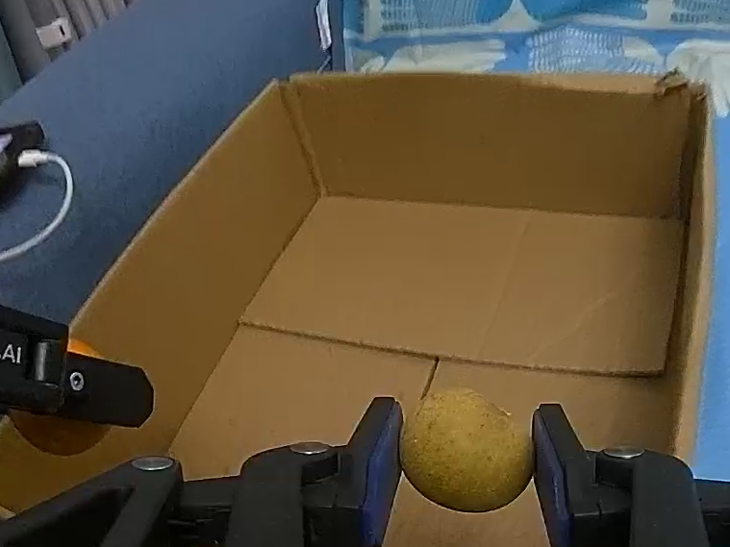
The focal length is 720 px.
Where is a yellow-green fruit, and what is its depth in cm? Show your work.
Position in the image: (466, 454)
Opposite edges: (412, 417), (520, 492)
Size in the image = sqrt((520 - 412)**2 + (492 - 417)**2) = 131 px
True size ~ 2.4 cm
Depth = focal length * true size / size in the image = 720 * 2.4 / 131 = 13.2 cm
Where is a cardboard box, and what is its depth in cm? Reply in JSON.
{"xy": [510, 236], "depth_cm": 46.7}
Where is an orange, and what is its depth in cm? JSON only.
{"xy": [55, 436], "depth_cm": 18.7}
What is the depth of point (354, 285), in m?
0.456
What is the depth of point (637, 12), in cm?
66.4
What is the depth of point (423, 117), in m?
0.461
